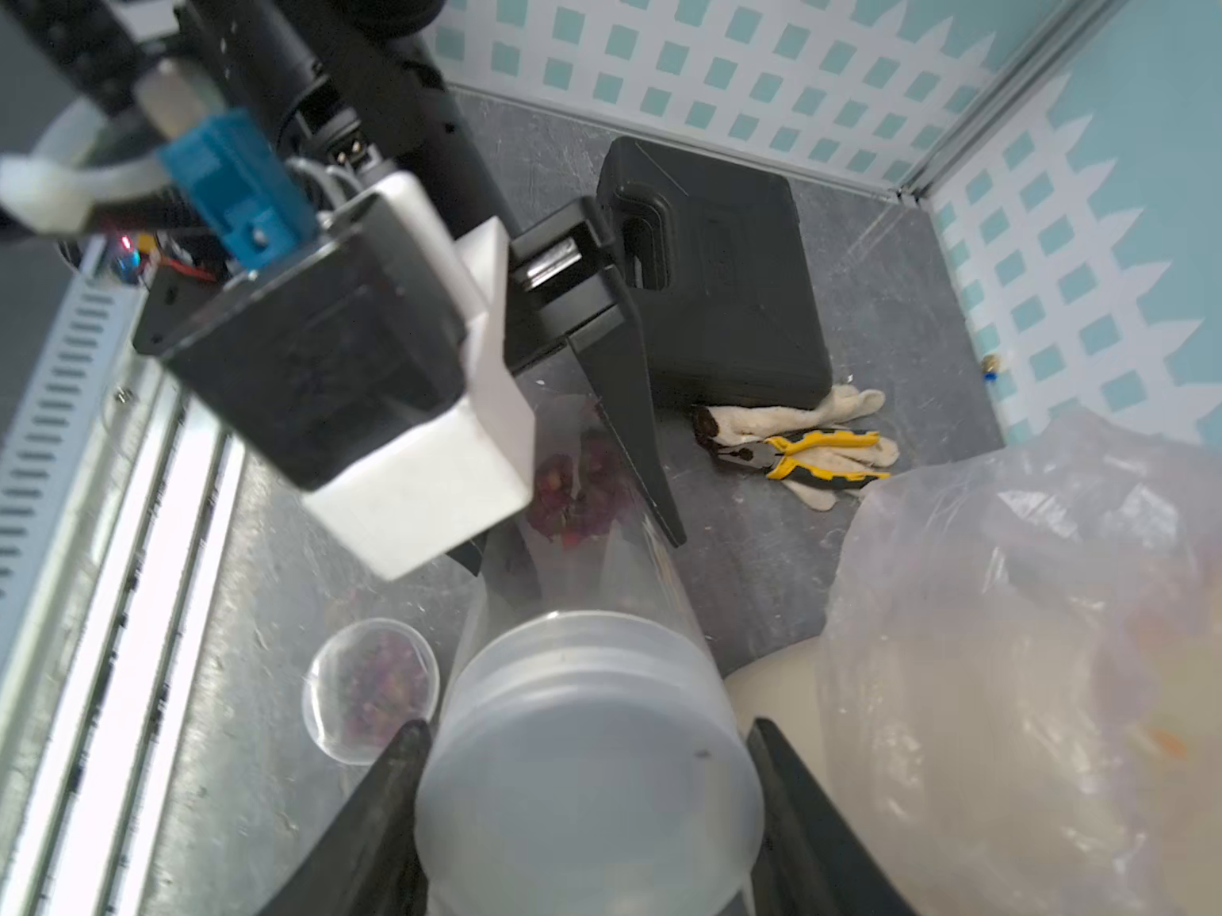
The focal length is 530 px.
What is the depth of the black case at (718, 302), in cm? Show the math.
True size ≈ 23.2 cm
Edges: (685, 151), (741, 404)
Size in pixels = √((741 - 685)² + (404 - 151)²) = 259 px
Distance from the camera = focal length × true size / size in pixels = 530 × 23.2 / 259 = 47.5 cm
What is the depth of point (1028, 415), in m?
0.60
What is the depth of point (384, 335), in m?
0.07
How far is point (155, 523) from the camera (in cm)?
33.2
